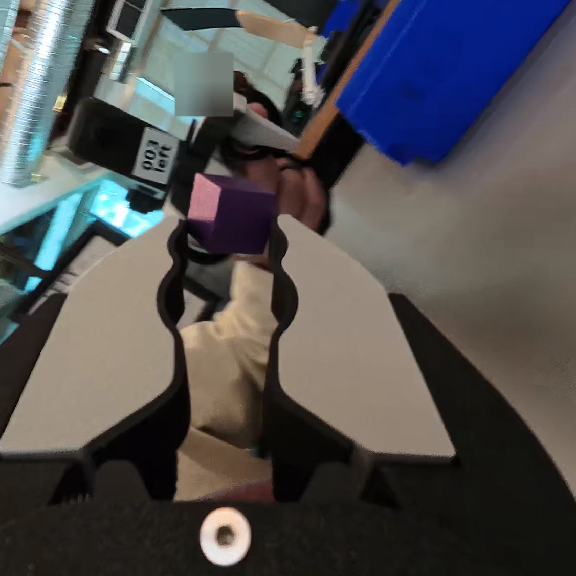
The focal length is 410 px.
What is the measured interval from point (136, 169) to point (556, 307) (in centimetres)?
27.7

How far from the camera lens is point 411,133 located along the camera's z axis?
39.6 cm

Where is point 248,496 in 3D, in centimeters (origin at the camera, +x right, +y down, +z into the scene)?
(-3.4, 15.7, 32.9)

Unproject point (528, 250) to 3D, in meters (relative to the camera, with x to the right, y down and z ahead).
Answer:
(0.129, -0.023, 0.247)

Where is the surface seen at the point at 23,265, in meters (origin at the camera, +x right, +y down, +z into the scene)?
(-1.066, -0.091, 1.519)

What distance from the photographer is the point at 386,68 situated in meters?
0.362

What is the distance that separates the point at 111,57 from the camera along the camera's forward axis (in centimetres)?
404.7

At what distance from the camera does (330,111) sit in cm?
76.4

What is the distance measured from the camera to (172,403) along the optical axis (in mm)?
70

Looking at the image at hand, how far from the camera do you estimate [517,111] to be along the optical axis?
336 mm

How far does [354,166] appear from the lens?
2.398 ft

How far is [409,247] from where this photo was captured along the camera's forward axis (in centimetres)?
37.8

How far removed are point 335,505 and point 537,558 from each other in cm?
2.5

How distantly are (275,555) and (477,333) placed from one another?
0.223m

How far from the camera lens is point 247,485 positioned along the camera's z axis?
0.352 m
